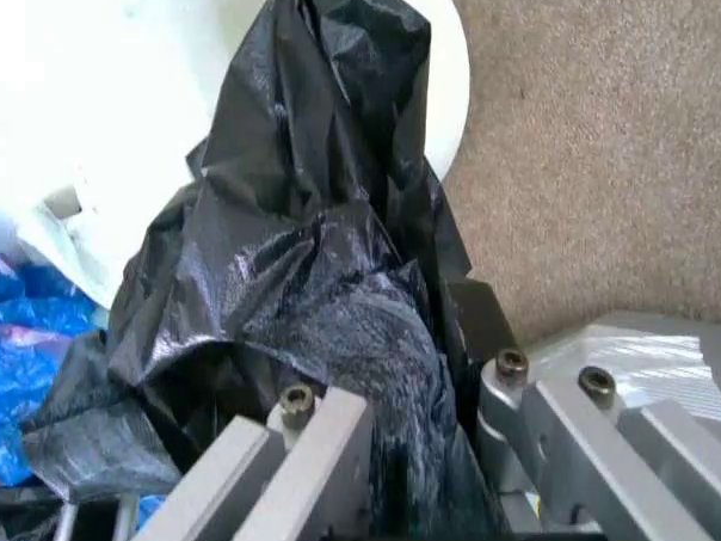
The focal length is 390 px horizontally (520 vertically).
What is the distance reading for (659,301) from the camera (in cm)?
34.0

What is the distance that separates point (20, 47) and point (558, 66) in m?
0.633

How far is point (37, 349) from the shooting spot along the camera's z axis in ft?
1.915

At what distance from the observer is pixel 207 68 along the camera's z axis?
13.91 inches

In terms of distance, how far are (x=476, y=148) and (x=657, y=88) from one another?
151 millimetres

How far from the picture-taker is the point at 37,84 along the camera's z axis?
537mm

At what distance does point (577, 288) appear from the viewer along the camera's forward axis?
0.373 m

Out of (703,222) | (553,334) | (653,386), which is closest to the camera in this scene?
(653,386)

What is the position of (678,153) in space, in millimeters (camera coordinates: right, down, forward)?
(264, -73, 314)

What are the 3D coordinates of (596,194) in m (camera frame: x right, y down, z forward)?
(0.217, -0.052, 0.350)

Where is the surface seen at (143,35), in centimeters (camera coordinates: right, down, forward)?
(-17.2, -14.0, 30.8)

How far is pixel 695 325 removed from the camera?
0.292 metres

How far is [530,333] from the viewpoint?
405mm

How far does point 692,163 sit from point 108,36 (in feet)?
1.534

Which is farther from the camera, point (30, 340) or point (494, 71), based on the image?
point (30, 340)

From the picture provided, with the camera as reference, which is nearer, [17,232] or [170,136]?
[170,136]

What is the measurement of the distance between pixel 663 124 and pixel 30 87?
2.439ft

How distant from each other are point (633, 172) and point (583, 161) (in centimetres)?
4.0

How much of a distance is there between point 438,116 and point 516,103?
0.074 meters

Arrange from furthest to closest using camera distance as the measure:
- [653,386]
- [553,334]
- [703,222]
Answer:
[553,334], [703,222], [653,386]

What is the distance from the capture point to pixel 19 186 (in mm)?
621

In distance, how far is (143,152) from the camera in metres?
0.322

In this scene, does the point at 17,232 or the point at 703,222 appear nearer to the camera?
the point at 703,222
